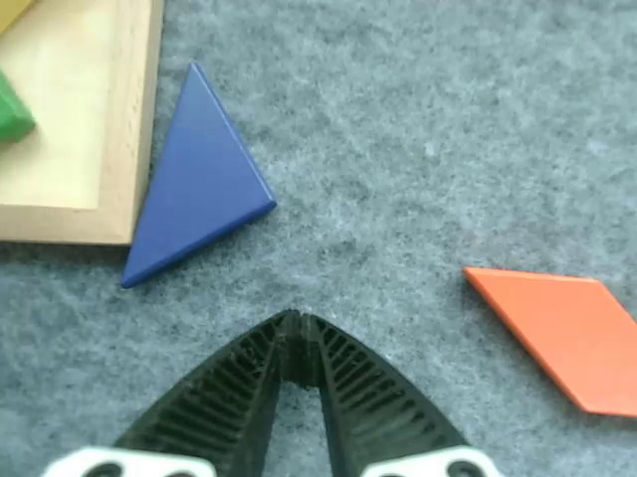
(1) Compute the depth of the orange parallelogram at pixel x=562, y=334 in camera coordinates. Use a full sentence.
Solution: The distance between the lens and the orange parallelogram at pixel x=562, y=334 is 12.1 centimeters.
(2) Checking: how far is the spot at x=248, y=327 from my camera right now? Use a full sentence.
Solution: The camera sees the spot at x=248, y=327 at a depth of 12.9 centimeters.
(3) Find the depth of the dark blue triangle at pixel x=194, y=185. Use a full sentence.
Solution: The estimated depth of the dark blue triangle at pixel x=194, y=185 from the camera is 12.3 centimeters.
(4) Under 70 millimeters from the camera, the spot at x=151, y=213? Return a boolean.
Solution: False
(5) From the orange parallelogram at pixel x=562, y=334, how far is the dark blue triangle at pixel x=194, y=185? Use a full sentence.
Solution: The distance from the orange parallelogram at pixel x=562, y=334 to the dark blue triangle at pixel x=194, y=185 is 10.8 centimeters.
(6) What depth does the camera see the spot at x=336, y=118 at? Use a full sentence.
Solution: From where the picture was taken, the spot at x=336, y=118 is about 13.5 centimeters away.
